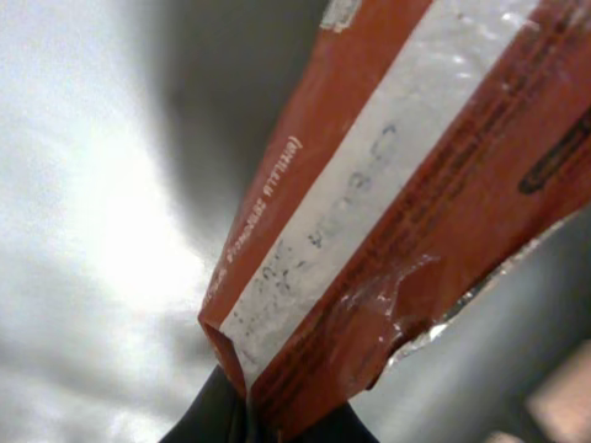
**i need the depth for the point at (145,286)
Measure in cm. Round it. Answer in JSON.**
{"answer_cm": 11}

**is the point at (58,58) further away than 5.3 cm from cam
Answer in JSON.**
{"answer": true}

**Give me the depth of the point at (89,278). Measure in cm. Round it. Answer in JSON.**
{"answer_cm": 11}

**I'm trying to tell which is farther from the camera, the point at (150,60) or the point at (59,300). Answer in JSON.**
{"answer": "point at (59,300)"}

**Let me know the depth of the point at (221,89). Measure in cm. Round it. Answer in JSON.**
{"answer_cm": 9}

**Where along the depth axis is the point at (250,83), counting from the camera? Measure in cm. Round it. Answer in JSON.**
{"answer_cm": 9}

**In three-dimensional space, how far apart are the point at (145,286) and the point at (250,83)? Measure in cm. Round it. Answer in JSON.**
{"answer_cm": 6}

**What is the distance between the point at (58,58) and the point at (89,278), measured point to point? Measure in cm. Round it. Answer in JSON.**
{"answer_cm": 6}

